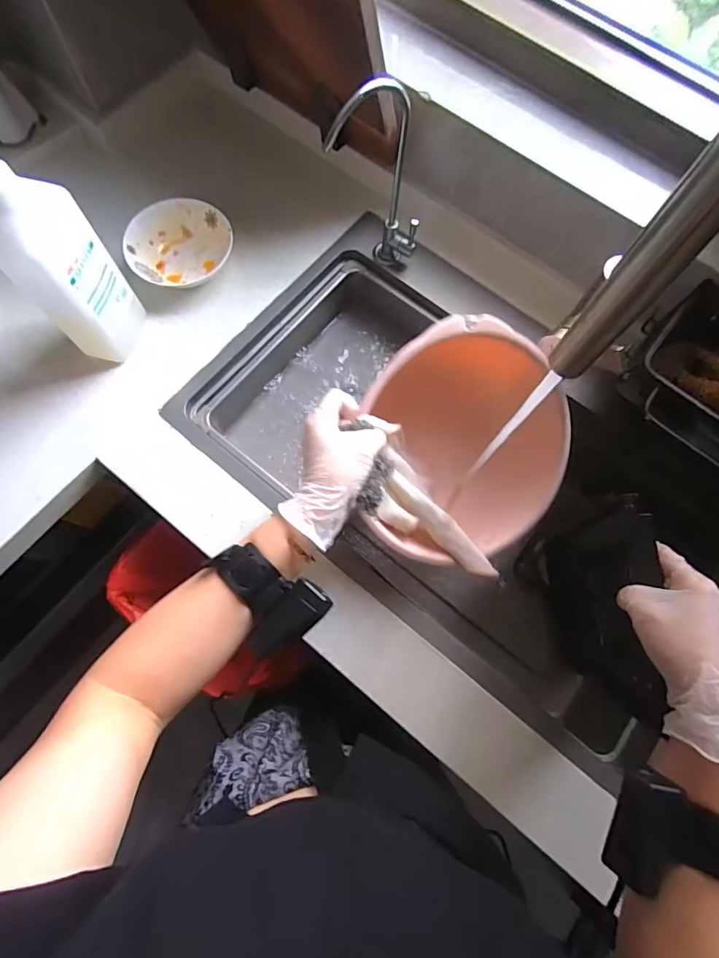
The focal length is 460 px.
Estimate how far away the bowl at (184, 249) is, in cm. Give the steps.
Endpoints: (122, 242), (233, 242)
True size ≈ 15.7 cm
Size in pixels = 233 - 122 = 111 px
Depth = focal length × true size / size in pixels = 460 × 15.7 / 111 = 65.1 cm
